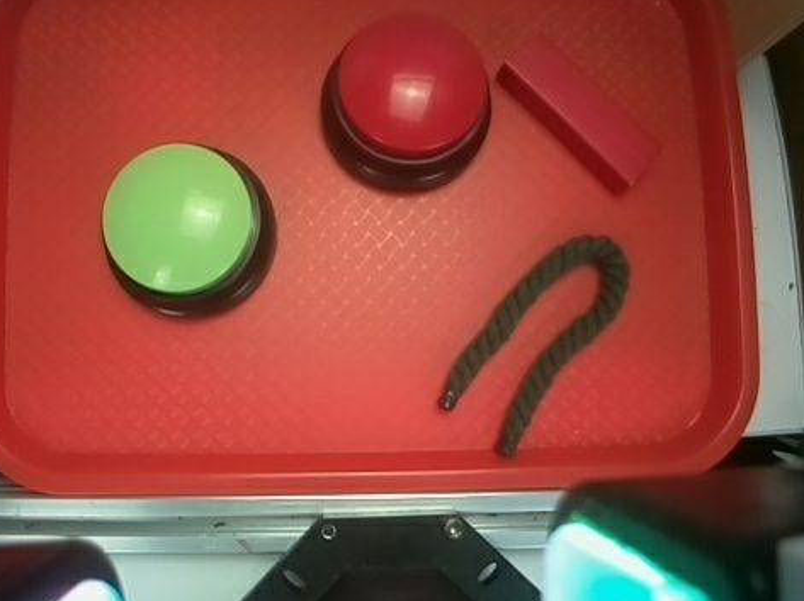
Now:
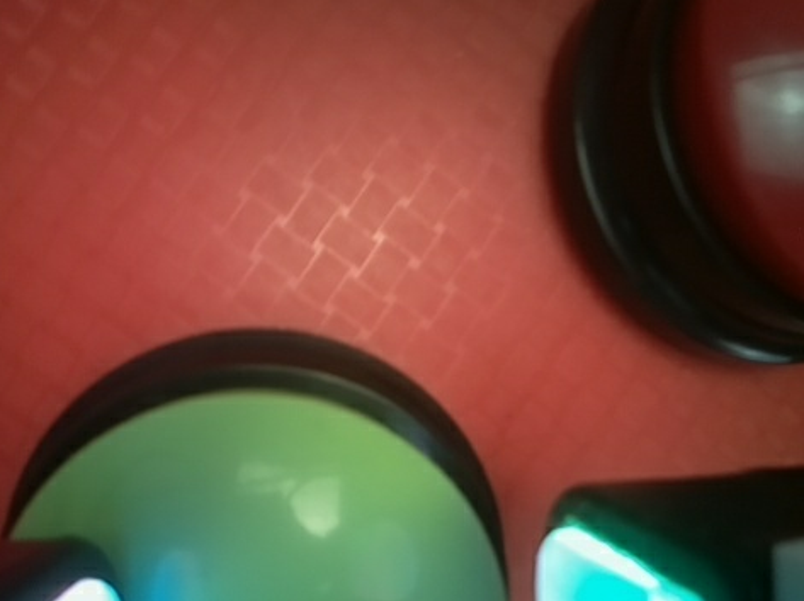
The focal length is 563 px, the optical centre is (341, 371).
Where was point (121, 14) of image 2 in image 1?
[181, 48]
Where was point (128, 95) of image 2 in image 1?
[179, 74]
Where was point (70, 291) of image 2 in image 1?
[148, 134]
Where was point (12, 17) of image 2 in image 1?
[145, 44]
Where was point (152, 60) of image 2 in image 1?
[188, 64]
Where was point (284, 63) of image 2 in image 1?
[232, 69]
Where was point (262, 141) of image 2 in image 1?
[220, 94]
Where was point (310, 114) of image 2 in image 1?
[238, 86]
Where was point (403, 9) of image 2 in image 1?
[277, 54]
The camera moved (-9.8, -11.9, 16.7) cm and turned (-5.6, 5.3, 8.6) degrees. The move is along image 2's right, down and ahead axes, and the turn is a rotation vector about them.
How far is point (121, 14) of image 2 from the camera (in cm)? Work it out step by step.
Same point in image 1: (181, 48)
Lens distortion: too large to triangulate
Depth by eye ≈ 9.8 cm
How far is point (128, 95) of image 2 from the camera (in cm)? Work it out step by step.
Same point in image 1: (179, 74)
Lens distortion: too large to triangulate
Depth by eye ≈ 9.8 cm
